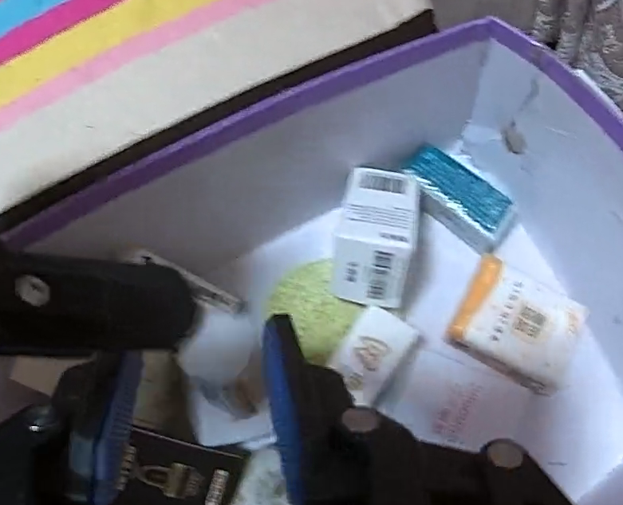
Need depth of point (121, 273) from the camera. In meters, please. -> 0.085 meters
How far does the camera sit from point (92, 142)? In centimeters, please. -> 22.0 centimeters
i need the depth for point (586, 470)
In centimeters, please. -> 23.3 centimeters
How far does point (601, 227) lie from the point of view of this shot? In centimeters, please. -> 23.2 centimeters
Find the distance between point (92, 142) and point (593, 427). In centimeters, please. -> 32.1 centimeters
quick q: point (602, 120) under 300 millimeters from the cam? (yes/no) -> yes
